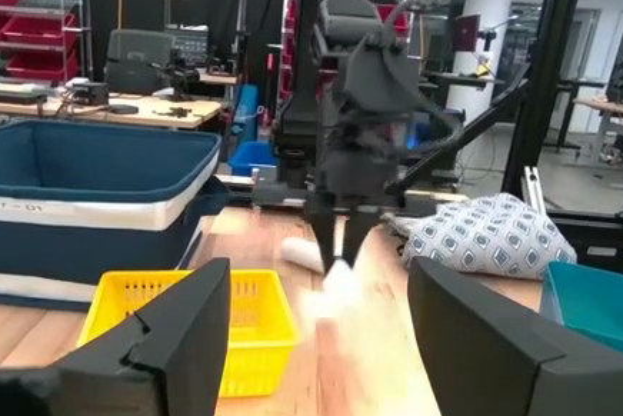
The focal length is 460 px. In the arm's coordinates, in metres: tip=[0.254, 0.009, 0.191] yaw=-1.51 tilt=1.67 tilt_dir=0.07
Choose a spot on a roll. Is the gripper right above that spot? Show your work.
Roll: at (337, 279)
Spot straight below the gripper: below the picture
Error right in the picture ≈ 0.061 m
Error up in the picture ≈ 0.347 m
Picture right, in the arm's axes = (cos(yaw), sin(yaw)) = (cos(-1.51), sin(-1.51)) = (0.061, -0.998)
Picture up, in the arm's axes = (-sin(yaw), cos(yaw)) = (0.998, 0.061)
Move = error right × picture right + error up × picture up = 0.061 × (0.061, -0.998) + 0.347 × (0.998, 0.061) = (0.350, -0.040) m
Target = tip + move = (0.254, 0.009) + (0.350, -0.040) = (0.604, -0.031) m
Distance to move = √(0.350² + (-0.040)²) = 0.352 m
Lined up (within 0.02 m)? 0.352 ≥ 0.02, so no
